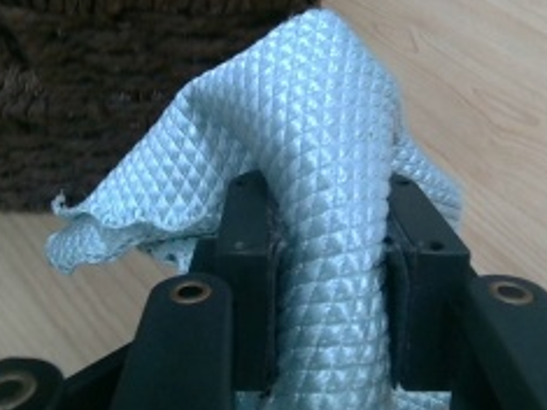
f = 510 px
Input: How far is the quilted cloth at (x=329, y=136) located from the surface at (x=406, y=299)? (Unit: cm)
Output: approximately 2.9 centimeters
Input: Which has the lower depth value, the quilted cloth at (x=329, y=136) or the surface at (x=536, y=164)?
Output: the quilted cloth at (x=329, y=136)
Input: Camera distance of the surface at (x=301, y=206)? (Unit: cm)
Output: approximately 8.2 centimeters
Input: I need the actual distance from the surface at (x=387, y=341) to the surface at (x=171, y=75), not the on-screen one. (Unit: cm)
Output: approximately 11.0 centimeters
Input: Let me know the depth of the surface at (x=387, y=341). (Unit: cm)
Output: approximately 7.9 centimeters
Input: I need to know if the surface at (x=406, y=299) is closer than 4 centimeters to the camera.
Output: no
Input: For this image, is the camera closer to the surface at (x=61, y=245) or not, when compared with the surface at (x=538, y=110)?
Output: yes
Input: What's the depth of the surface at (x=171, y=75) in this frame? (Unit: cm)
Output: approximately 15.6 centimeters
